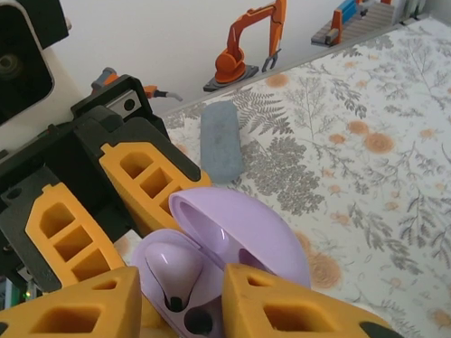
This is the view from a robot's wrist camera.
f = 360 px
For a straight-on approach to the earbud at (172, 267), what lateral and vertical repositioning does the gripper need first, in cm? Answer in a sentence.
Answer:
For a straight-on approach to the earbud at (172, 267), shift the end effector 0.3 cm left and 0.2 cm up.
